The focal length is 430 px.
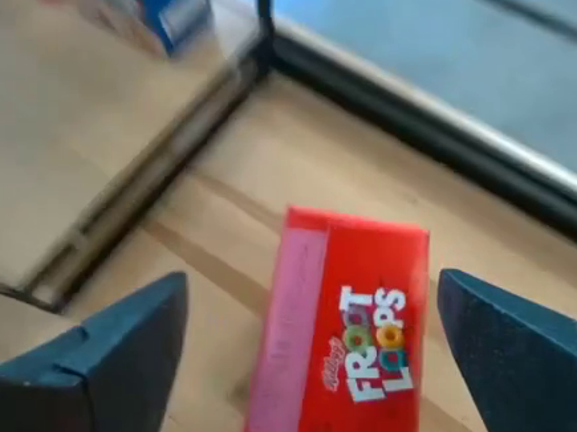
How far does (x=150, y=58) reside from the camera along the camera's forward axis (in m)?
0.239

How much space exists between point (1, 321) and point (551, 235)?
0.312 m

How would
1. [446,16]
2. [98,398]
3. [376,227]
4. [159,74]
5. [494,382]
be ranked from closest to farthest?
[98,398] < [494,382] < [376,227] < [159,74] < [446,16]

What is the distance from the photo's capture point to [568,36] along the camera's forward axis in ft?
3.955

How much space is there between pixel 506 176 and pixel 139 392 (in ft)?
0.797

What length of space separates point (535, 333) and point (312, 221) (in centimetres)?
6.4

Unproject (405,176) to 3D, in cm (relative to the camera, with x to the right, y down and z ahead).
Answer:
(7.1, -2.4, 26.5)

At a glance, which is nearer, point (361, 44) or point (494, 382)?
point (494, 382)

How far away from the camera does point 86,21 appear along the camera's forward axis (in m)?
0.250

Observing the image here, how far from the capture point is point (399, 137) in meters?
0.275

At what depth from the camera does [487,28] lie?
121.3cm

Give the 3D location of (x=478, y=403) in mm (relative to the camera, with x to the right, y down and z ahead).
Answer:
(40, 39, 91)

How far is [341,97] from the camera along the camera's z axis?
27.7 cm

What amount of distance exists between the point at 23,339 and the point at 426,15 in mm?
1302

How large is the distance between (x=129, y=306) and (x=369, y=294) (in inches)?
2.45

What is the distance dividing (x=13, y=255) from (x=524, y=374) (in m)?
0.205

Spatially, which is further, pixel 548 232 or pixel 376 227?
pixel 548 232

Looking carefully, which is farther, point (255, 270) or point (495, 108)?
point (495, 108)

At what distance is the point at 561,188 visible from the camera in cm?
24.8

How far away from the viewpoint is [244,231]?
0.250m

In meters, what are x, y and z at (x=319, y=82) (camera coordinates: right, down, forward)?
(0.020, -0.087, 0.279)

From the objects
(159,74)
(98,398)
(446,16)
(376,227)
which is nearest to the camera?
(98,398)

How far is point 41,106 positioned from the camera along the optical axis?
0.741 feet
